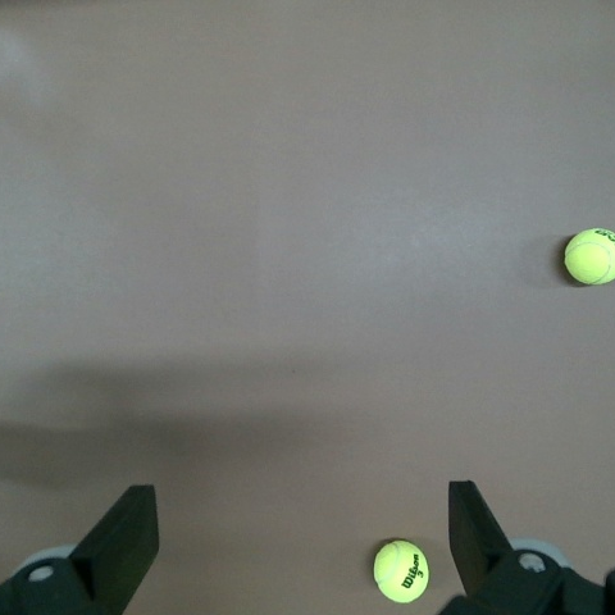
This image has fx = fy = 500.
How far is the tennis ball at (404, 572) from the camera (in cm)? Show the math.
Physical size ≈ 6.6 cm
Endpoints: (374, 572), (428, 572)
Apparent size = 428 - 374 = 54 px
Distance from the camera = focal length * physical size / apparent size = 500 * 6.6 / 54 = 61.1 cm
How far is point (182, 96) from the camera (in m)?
0.623
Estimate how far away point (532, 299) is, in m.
0.628
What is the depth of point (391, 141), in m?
0.620
